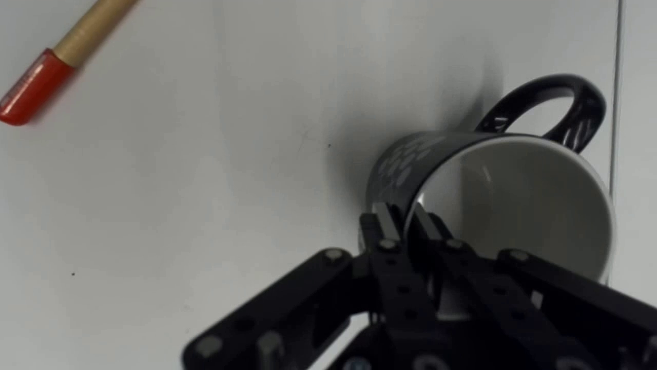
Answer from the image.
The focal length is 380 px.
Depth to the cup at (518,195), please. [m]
It's about 0.206 m away.
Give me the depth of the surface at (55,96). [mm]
219 mm, roughly.
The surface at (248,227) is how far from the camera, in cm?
Its depth is about 23.5 cm.
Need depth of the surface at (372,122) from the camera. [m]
Close to 0.228 m.
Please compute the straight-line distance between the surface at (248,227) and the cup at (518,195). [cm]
Somewhere around 15.8 cm.
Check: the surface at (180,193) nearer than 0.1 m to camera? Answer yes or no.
no
